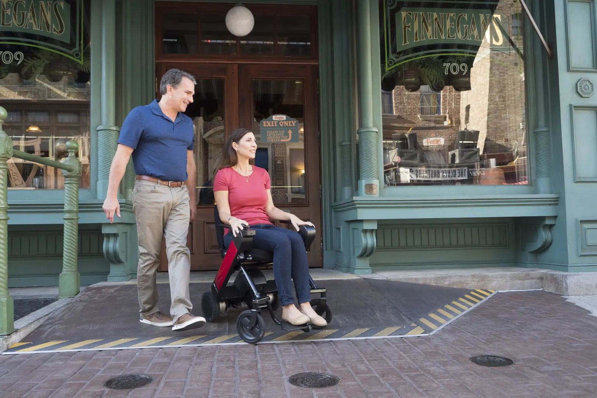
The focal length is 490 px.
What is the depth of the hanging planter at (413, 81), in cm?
612.5
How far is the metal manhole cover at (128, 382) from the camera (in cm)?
277.0
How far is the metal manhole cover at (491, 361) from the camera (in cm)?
310.0
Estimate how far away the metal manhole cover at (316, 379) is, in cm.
277.3
